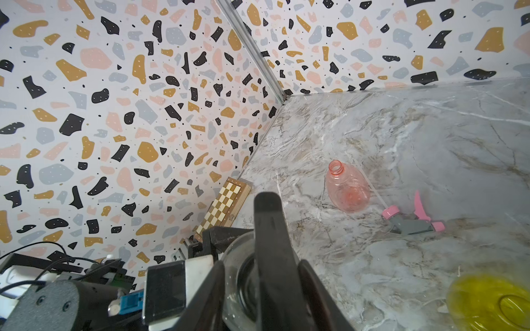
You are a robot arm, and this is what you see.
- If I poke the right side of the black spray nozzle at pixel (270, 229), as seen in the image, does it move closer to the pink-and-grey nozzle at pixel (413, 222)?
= no
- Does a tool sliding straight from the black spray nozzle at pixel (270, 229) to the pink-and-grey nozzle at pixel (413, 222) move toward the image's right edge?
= yes
